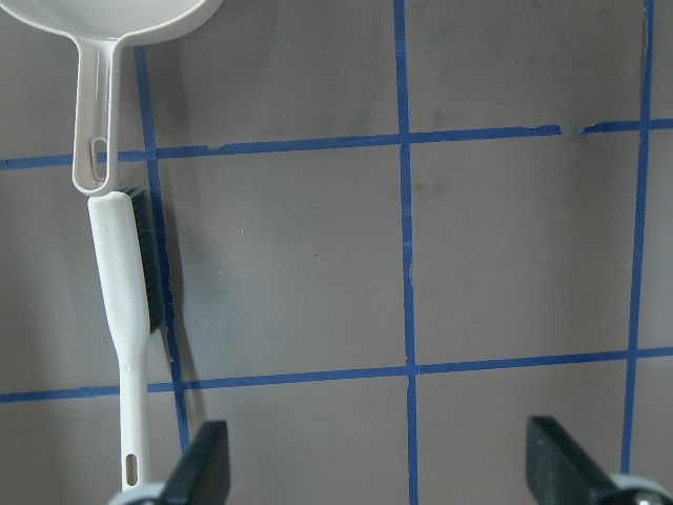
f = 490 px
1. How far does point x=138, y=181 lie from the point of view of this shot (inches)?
approx. 18 in
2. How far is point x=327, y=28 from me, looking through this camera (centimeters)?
approx. 45 cm
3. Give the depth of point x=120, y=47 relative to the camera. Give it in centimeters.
approx. 41 cm
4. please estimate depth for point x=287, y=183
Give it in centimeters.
approx. 47 cm
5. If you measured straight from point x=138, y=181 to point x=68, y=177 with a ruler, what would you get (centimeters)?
approx. 7 cm
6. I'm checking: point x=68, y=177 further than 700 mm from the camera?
no
